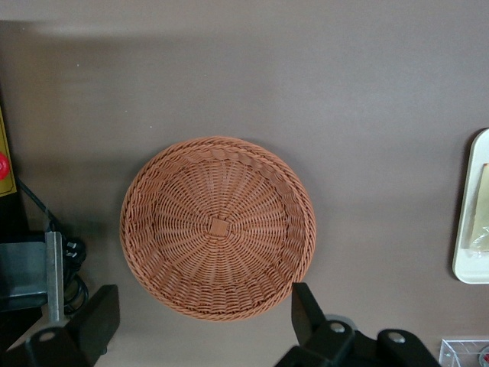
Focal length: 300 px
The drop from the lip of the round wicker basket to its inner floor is 1.8 inches.
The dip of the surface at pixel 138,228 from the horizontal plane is 62 deg.
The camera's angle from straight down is 12 deg.
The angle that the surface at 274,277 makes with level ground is 52 deg.
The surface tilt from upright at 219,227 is 85 deg.
